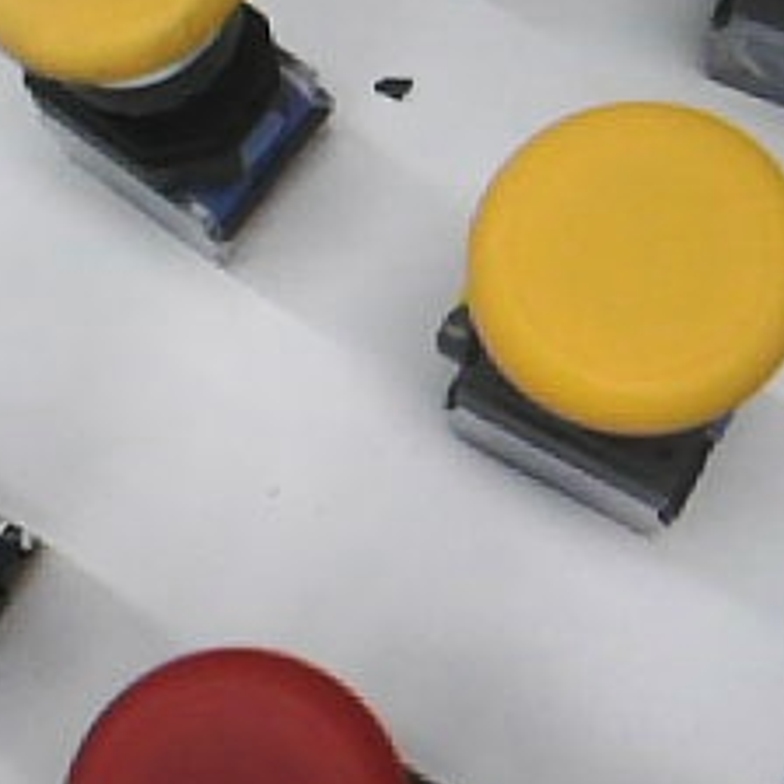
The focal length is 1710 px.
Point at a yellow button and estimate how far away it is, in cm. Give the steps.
Location: (642, 250)
Endpoints: (640, 106), (640, 432)
Size in the image = 432 - 106 = 326 px
Actual size ≈ 4.1 cm
Distance from the camera = focal length × actual size / size in the image = 1710 × 4.1 / 326 = 21.5 cm
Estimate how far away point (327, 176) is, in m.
0.284
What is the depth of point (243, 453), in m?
0.275
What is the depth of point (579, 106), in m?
0.280
